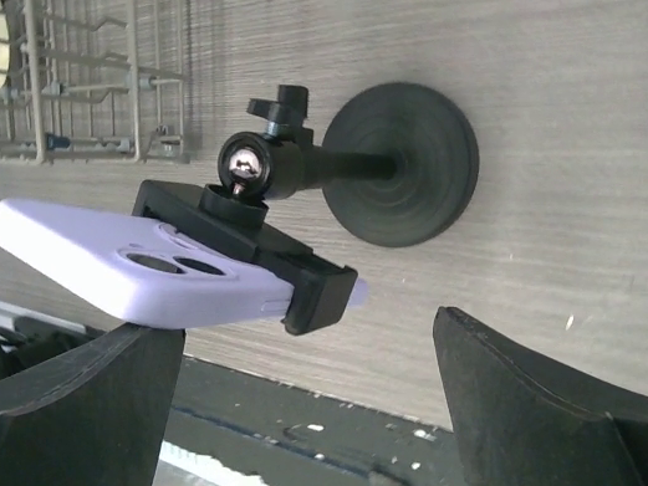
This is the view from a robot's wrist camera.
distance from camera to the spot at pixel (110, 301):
11.4cm.
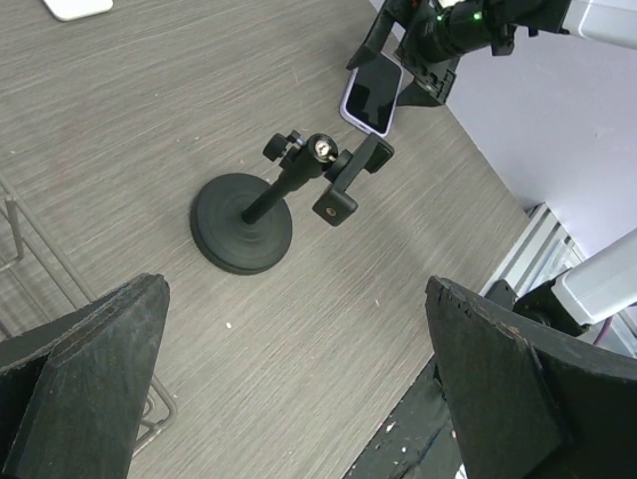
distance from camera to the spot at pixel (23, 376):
7.1cm.
